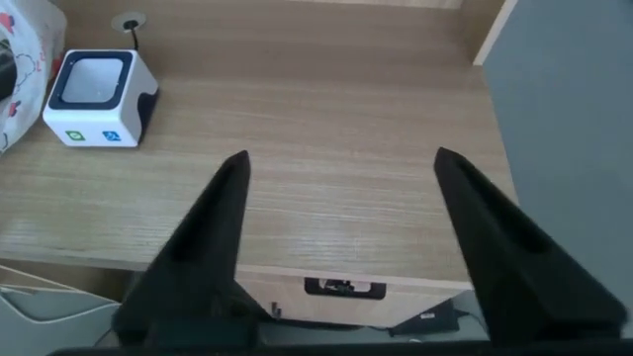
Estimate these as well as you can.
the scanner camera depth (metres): 0.399
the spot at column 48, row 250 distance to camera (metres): 0.357
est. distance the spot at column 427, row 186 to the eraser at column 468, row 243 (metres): No eraser in this image.
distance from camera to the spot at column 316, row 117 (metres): 0.456
